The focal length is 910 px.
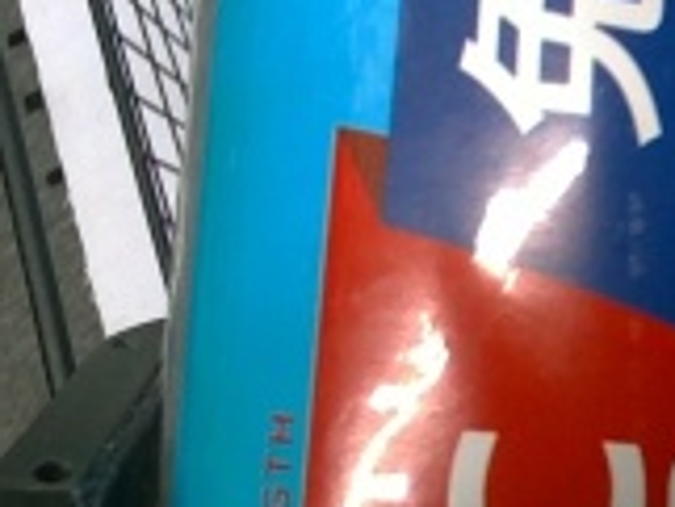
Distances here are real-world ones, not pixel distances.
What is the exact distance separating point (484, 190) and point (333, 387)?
17 millimetres

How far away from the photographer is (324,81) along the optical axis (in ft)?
0.218

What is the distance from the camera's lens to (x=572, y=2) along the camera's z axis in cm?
6.4

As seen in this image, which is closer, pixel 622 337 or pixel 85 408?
pixel 622 337

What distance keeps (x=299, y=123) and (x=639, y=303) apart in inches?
1.06

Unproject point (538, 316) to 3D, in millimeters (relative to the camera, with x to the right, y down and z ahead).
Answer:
(13, 4, 60)

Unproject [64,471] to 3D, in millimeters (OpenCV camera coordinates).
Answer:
(-22, 18, 73)

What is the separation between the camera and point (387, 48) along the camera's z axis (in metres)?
0.065

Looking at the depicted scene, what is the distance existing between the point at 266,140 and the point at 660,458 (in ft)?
0.117

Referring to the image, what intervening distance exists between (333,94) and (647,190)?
0.90 inches

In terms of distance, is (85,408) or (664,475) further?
(85,408)

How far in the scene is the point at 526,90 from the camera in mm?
63

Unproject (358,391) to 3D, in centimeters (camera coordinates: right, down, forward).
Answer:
(0.1, 0.9, 6.1)

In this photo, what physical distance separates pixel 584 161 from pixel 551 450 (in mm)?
20

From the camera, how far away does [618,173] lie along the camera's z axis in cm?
6.2

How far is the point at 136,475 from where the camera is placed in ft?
0.257

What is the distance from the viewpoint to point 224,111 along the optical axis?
0.235 feet

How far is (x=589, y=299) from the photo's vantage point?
0.060 metres

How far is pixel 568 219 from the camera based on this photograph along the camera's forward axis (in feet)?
0.200
